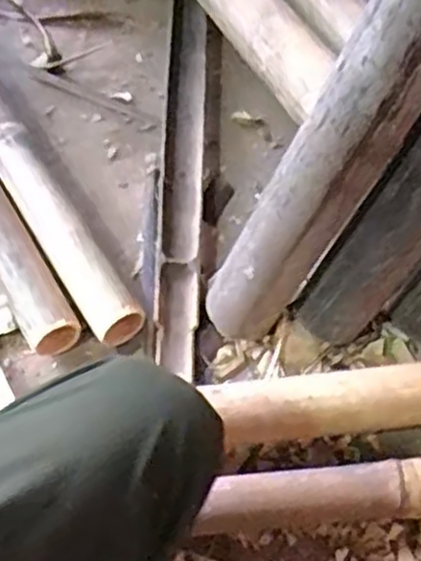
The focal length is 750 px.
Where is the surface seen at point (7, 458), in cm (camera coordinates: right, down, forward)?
(-11.5, 10.1, 42.4)

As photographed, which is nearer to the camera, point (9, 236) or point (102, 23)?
point (9, 236)

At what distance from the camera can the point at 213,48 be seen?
93.4cm

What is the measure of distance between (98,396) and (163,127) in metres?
0.469

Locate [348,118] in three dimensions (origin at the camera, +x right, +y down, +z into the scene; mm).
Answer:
(100, -117, 551)

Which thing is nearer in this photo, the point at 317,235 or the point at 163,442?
the point at 163,442

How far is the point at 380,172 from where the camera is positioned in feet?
1.997

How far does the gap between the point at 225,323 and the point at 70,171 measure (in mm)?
291

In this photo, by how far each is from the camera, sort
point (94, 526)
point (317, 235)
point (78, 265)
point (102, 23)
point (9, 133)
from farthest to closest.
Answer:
point (102, 23) > point (9, 133) > point (78, 265) > point (317, 235) > point (94, 526)

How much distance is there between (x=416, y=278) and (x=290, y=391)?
165 mm

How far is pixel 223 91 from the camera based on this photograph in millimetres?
924

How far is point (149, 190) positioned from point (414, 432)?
37.9cm

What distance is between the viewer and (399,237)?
614mm

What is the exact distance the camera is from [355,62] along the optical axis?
53.5 centimetres

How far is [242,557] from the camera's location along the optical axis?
625mm

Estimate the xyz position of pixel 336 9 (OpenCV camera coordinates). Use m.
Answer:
(0.107, -0.230, 0.651)

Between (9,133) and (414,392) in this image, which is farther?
(9,133)

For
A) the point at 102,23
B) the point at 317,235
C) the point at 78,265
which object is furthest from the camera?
the point at 102,23

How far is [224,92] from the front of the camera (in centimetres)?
92.2

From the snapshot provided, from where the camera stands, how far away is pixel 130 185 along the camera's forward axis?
846mm

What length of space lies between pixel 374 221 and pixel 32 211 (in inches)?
13.60

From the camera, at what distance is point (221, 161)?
855mm

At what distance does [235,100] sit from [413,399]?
0.443 meters
